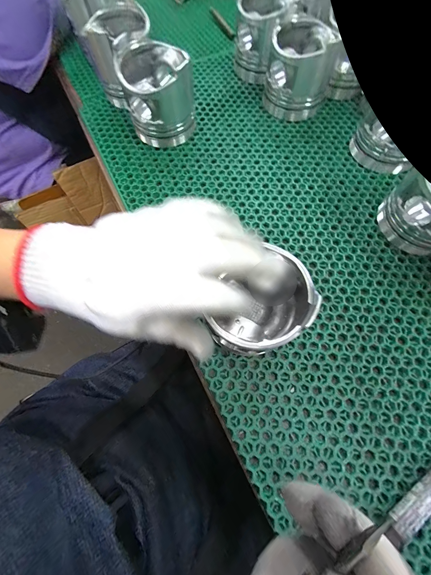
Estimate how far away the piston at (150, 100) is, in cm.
32.3
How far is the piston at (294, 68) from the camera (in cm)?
34.2
